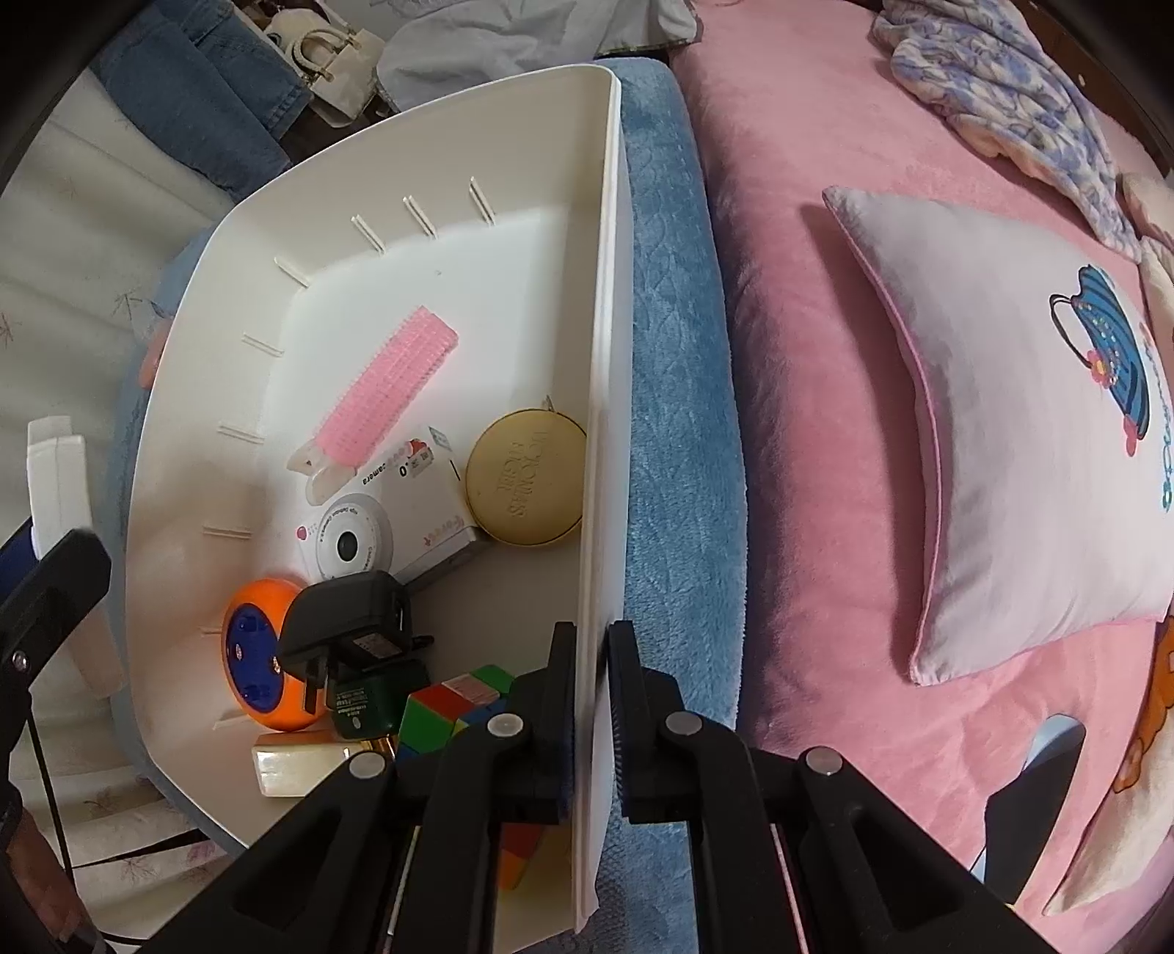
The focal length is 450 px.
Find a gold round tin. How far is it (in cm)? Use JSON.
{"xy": [525, 478], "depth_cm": 16.5}
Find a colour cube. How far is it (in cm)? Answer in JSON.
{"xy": [456, 698], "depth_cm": 13.3}
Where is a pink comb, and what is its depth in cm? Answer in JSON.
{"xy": [389, 382], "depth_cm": 18.4}
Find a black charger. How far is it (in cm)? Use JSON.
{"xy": [345, 624], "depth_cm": 14.3}
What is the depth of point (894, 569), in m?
0.271
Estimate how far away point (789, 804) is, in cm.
6.4
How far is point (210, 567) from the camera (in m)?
0.191
